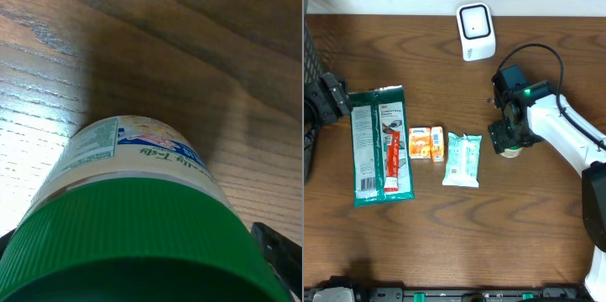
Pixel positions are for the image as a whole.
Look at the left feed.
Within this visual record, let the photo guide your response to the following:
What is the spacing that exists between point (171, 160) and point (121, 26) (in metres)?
0.06

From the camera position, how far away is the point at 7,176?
0.12 metres

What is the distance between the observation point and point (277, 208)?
142mm

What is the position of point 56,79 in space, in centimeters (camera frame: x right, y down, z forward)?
(-3.9, -2.9, 10.9)

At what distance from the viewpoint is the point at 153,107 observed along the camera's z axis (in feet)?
0.39

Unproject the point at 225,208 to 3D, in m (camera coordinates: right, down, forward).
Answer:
(0.018, 0.014, 0.069)

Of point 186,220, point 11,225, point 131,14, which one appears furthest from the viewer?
point 11,225

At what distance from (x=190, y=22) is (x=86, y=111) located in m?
0.06

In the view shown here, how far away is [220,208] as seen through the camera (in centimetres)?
6.6

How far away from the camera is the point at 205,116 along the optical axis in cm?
12.1

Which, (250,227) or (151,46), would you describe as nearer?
(151,46)

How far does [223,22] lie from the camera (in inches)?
4.25

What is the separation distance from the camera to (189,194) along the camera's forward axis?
63 mm

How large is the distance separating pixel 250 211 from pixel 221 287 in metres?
0.10

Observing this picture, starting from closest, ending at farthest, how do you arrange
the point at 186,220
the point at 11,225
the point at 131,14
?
1. the point at 186,220
2. the point at 131,14
3. the point at 11,225

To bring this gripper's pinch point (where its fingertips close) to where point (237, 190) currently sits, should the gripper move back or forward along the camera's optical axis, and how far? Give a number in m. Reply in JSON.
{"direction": "forward", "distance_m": 0.041}

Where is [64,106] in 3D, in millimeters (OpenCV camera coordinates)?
(-37, -19, 114)

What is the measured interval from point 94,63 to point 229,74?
56 mm

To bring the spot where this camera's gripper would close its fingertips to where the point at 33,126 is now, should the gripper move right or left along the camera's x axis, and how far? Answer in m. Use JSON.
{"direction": "left", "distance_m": 0.045}

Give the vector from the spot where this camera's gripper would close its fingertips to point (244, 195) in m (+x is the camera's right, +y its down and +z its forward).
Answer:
(0.052, -0.012, 0.043)

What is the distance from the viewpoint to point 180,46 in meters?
0.11

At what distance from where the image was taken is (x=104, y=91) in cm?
11.3

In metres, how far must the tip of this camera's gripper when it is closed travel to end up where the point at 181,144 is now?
0.04

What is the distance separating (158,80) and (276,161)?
0.07 m

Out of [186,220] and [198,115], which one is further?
[198,115]

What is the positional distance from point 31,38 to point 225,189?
10.9 centimetres
